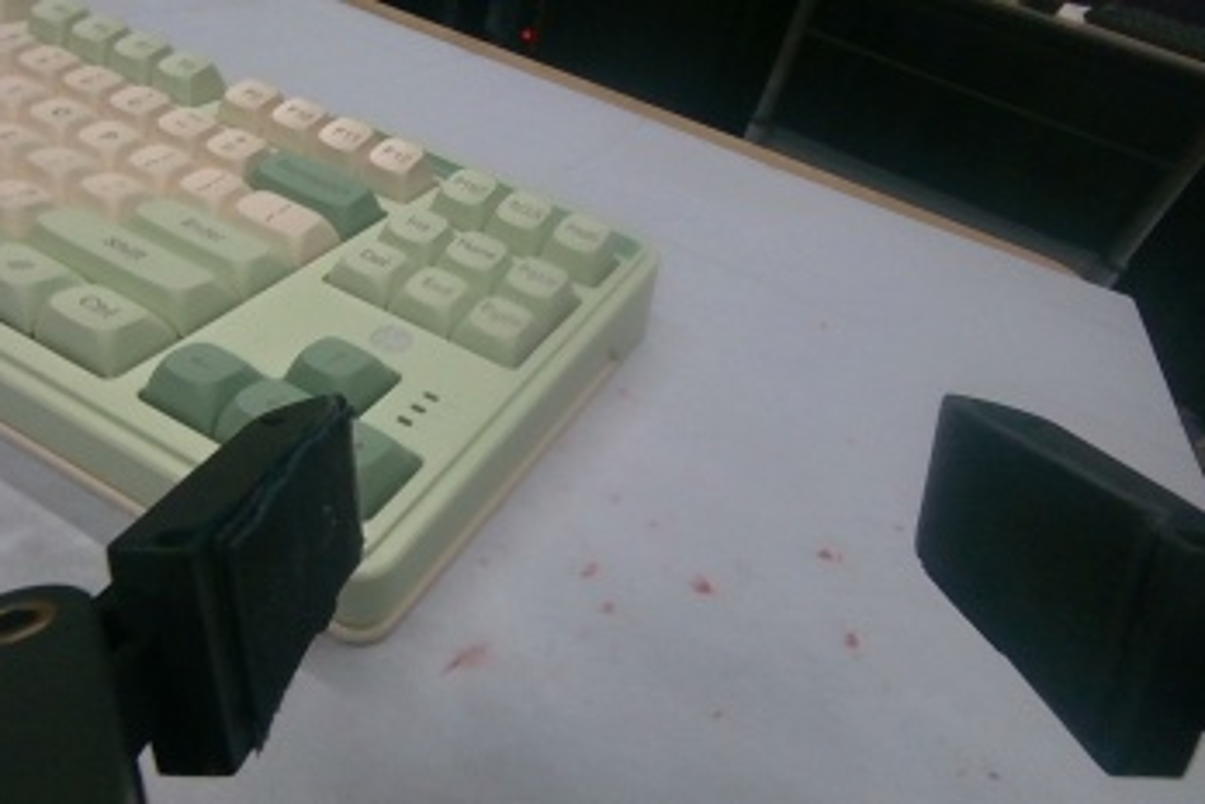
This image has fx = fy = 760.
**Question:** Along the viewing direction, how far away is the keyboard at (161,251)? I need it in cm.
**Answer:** Its depth is about 18.0 centimetres.

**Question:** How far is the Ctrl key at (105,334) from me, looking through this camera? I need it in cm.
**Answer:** Close to 15.7 centimetres.

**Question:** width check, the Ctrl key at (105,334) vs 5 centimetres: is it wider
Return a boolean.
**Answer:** false

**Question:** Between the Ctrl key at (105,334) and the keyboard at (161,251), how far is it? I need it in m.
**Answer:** 0.033 metres

